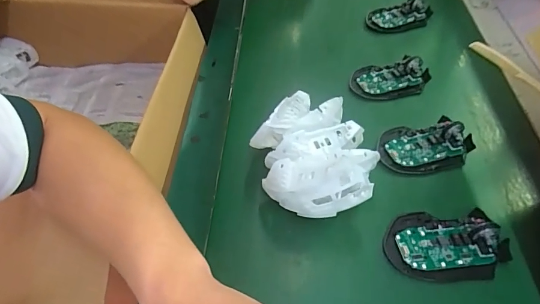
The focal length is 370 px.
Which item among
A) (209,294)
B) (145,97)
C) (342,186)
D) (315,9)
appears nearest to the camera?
(209,294)

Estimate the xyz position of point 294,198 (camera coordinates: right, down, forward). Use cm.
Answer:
(2.3, 4.6, 37.3)

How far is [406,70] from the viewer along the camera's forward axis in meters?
0.558

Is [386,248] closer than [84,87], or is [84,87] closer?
[386,248]

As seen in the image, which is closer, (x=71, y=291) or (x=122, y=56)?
(x=71, y=291)

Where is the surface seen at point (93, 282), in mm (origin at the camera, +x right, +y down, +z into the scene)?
(-177, 131, 361)

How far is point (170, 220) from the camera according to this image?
0.998ft

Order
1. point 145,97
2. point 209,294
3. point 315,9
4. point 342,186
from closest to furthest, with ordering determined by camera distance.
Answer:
point 209,294, point 342,186, point 145,97, point 315,9

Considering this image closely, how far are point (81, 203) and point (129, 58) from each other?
0.469m

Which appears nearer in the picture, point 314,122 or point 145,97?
point 314,122

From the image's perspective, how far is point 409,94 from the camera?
54.7cm

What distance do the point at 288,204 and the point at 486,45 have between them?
43.6 cm

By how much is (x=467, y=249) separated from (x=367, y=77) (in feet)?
0.900

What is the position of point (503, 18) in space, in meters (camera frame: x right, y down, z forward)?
(0.389, -0.224, 0.658)

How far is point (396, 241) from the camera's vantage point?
392 millimetres

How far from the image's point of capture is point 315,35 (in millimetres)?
879

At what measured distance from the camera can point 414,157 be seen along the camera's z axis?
0.462 meters

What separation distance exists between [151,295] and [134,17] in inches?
20.46

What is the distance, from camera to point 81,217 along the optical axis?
298 mm

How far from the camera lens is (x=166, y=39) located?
646 millimetres

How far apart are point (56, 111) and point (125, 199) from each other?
120 millimetres

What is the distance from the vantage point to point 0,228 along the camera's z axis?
356 millimetres
